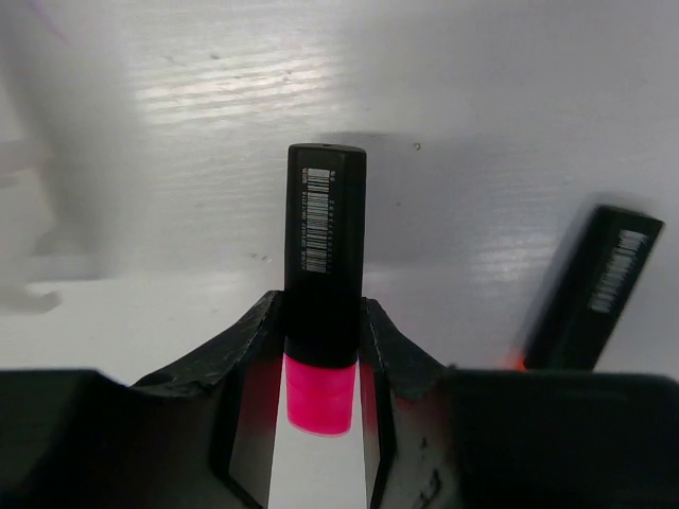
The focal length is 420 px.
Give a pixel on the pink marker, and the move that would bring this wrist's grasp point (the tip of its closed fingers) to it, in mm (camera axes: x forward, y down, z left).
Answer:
(323, 233), offset (-24, -24, -1)

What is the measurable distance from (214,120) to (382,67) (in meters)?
0.063

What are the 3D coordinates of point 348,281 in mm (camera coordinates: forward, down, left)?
(129, 7, -3)

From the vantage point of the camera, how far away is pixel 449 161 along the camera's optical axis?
152 millimetres

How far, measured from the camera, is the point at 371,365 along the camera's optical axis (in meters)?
0.084

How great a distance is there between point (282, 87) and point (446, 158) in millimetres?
64

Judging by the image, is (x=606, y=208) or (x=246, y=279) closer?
(x=606, y=208)

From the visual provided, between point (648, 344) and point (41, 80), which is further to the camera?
point (648, 344)

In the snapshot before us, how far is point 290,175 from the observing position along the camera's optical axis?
0.126 m

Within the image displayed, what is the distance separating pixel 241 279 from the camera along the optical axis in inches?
6.95

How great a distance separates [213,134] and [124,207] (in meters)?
0.049

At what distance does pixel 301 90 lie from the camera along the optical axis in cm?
14.6

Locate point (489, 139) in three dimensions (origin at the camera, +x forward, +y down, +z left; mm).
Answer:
(149, -43, -54)

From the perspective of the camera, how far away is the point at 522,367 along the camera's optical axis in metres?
0.185

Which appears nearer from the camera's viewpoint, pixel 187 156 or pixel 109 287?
pixel 187 156

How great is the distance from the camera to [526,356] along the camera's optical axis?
17.7 centimetres

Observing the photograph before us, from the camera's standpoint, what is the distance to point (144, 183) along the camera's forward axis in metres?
0.162

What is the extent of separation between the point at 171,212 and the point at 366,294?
0.086 m
